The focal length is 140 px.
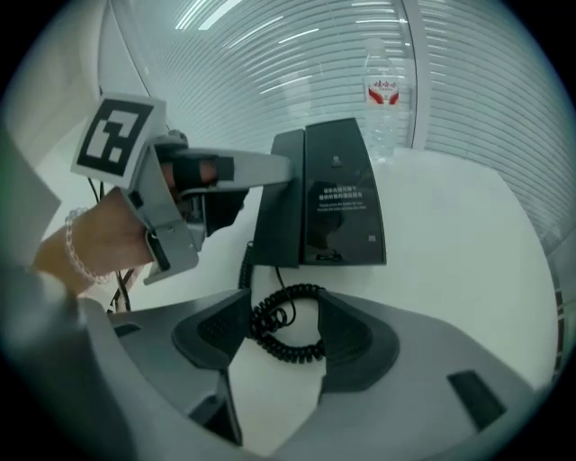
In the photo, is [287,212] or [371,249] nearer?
[371,249]

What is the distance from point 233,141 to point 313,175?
55.3 centimetres

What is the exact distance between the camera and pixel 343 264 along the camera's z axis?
107 mm

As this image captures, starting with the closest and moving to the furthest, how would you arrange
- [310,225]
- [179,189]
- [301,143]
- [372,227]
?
[179,189]
[372,227]
[310,225]
[301,143]

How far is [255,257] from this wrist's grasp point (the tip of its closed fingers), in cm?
4.6

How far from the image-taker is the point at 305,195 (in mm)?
138

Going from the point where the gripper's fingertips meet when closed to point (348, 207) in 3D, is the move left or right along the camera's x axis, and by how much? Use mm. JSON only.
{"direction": "right", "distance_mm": 62}

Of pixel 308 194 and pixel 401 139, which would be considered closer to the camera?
pixel 308 194

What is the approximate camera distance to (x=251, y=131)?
439 mm

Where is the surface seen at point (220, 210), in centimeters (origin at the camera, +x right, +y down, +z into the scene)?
(-7.8, -2.1, 14.6)

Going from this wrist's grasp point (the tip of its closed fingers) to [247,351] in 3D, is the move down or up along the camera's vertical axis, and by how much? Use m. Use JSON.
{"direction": "down", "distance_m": 0.139}

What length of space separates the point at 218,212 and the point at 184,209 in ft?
0.123

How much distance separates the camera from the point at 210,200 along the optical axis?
0.427 ft

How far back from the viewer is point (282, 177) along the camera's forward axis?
0.122 metres

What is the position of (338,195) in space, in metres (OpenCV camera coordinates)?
(0.048, -0.031, 0.125)

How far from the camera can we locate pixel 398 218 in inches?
7.17

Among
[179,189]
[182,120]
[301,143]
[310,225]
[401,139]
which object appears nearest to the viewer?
[179,189]

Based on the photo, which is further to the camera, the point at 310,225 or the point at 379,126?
the point at 379,126

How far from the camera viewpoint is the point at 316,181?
138 mm

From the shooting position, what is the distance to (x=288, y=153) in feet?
0.531

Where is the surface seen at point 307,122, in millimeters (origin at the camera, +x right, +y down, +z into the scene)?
(56, -323, 349)

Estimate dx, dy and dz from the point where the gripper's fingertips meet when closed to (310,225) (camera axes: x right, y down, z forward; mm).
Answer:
(27, -56, 21)

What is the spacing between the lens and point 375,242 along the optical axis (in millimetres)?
101

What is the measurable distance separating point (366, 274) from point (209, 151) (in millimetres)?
222

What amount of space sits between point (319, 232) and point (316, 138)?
4.94 inches

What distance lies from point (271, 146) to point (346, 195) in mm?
456

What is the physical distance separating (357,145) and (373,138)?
0.132 meters
